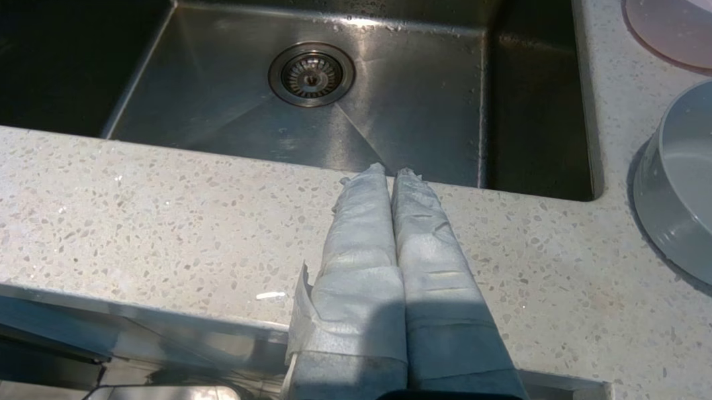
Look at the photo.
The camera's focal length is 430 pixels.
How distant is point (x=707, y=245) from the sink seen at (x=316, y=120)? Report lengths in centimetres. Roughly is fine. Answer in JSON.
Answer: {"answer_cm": 44}
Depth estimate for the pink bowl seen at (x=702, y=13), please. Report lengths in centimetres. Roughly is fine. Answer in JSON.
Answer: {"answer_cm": 27}
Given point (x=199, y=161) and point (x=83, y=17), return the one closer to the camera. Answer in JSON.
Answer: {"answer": "point (x=199, y=161)"}
